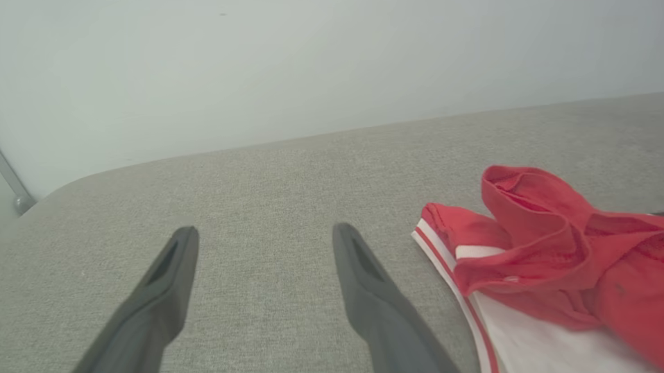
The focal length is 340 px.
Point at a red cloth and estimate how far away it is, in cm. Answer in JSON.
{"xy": [620, 270], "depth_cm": 15.3}
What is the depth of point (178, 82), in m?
0.64
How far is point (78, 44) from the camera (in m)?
0.61
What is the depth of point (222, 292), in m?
0.25
